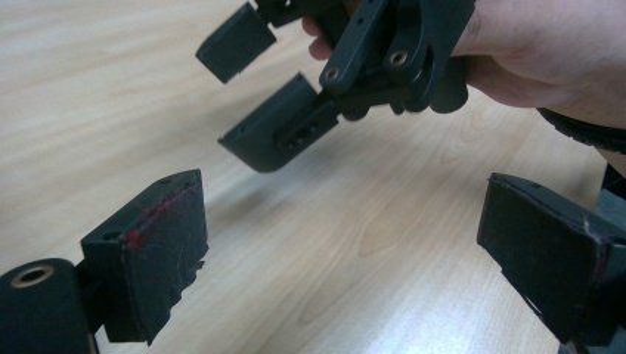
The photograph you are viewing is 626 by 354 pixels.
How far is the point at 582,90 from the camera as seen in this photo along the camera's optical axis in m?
0.167

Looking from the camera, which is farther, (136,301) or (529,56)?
(529,56)

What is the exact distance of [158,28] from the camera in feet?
1.074

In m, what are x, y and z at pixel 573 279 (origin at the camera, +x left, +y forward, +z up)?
(-0.053, 0.065, -0.021)

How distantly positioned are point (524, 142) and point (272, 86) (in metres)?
0.265

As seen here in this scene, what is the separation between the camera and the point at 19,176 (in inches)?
7.80

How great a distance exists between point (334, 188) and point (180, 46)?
21.5 centimetres

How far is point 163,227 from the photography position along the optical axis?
73 mm

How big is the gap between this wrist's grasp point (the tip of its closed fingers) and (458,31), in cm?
7.5

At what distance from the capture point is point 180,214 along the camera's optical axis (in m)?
0.080

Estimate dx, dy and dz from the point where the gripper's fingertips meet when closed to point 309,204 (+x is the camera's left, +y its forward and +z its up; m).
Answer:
(0.012, 0.115, -0.012)

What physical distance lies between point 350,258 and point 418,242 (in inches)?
2.11

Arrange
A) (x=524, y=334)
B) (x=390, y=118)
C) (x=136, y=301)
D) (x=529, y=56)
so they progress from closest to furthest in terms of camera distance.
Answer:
(x=136, y=301) → (x=529, y=56) → (x=524, y=334) → (x=390, y=118)

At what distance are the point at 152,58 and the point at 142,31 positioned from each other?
1.87 inches

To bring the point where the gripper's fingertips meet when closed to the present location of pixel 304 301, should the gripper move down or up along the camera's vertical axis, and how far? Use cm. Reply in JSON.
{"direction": "down", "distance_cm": 6.5}

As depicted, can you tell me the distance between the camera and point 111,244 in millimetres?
60

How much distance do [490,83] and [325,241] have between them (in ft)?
0.456

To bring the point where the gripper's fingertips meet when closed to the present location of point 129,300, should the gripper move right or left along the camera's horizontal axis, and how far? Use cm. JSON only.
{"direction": "left", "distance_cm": 4.6}

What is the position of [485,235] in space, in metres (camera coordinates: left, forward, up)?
(-0.050, 0.093, -0.017)

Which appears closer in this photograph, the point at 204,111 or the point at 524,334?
the point at 524,334

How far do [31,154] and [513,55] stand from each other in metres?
0.287

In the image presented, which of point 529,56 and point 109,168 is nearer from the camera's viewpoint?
point 529,56

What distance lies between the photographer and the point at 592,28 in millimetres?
139

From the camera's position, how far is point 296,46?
14.07 inches

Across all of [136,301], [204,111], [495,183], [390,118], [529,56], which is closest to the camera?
[136,301]

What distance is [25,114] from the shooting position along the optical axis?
0.228m

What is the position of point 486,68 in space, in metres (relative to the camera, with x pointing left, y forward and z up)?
(-0.099, 0.182, 0.062)
